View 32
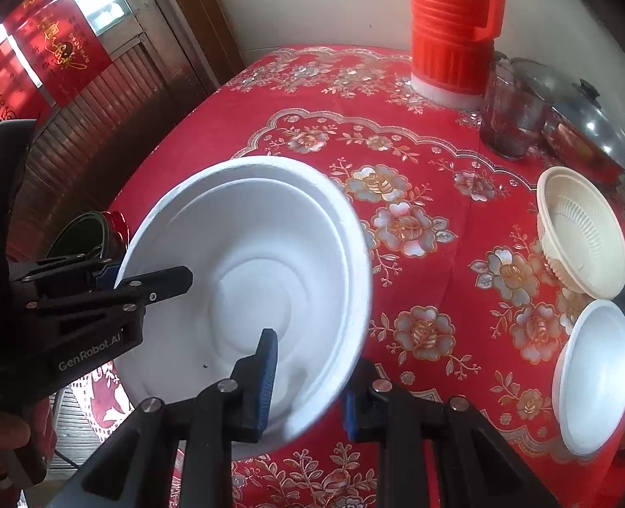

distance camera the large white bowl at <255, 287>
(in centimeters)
15.3 cm
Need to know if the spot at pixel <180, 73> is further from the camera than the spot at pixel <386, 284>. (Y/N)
Y
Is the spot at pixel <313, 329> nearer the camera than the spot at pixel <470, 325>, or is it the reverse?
the spot at pixel <313, 329>
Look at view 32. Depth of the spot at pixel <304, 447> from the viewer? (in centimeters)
15.3 cm
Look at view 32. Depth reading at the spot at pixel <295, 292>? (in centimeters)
14.3 cm
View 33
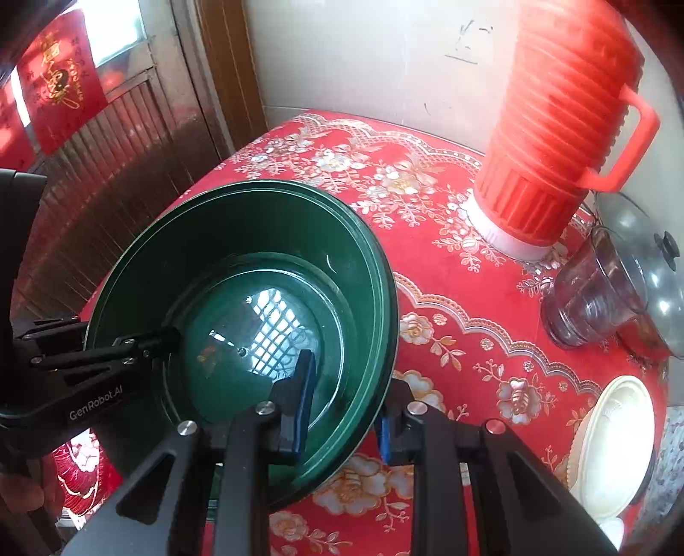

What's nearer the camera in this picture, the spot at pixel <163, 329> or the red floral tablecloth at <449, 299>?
the spot at pixel <163, 329>
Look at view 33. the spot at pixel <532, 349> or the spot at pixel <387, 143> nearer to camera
the spot at pixel <532, 349>
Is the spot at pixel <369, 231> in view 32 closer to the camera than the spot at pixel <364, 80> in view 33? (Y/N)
Y
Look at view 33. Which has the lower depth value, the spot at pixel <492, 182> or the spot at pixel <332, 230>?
the spot at pixel <332, 230>
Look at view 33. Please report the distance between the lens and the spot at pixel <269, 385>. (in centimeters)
13.9 cm
